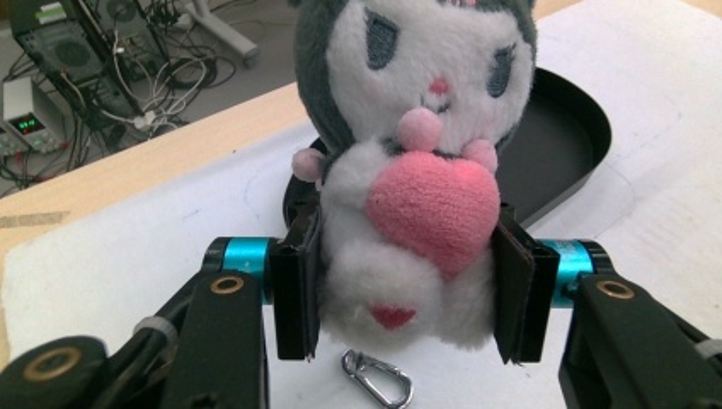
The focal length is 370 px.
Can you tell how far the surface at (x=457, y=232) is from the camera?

Around 6.1 cm.

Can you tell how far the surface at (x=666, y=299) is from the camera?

Around 25.8 cm.

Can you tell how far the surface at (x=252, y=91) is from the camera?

Around 138.9 cm.

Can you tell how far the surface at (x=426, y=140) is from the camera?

Around 6.5 cm.

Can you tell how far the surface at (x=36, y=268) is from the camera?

Around 28.0 cm.

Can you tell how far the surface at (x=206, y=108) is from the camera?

Around 133.4 cm.

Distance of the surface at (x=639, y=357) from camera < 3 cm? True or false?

False.

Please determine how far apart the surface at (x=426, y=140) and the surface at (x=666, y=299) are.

Around 29.0 cm.

